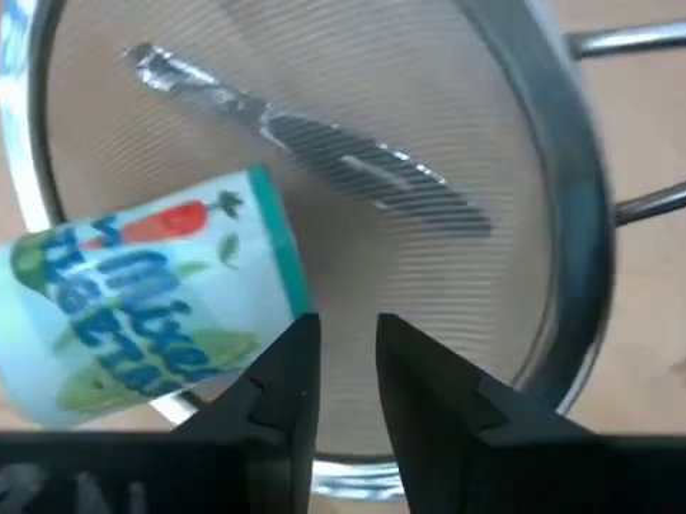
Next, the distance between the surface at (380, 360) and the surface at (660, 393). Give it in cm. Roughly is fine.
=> 14
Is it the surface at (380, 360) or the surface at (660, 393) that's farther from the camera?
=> surface at (660, 393)
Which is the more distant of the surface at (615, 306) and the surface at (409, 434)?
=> surface at (615, 306)
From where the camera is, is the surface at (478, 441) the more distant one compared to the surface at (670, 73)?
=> No.
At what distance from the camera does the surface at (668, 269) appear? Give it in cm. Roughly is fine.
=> 17
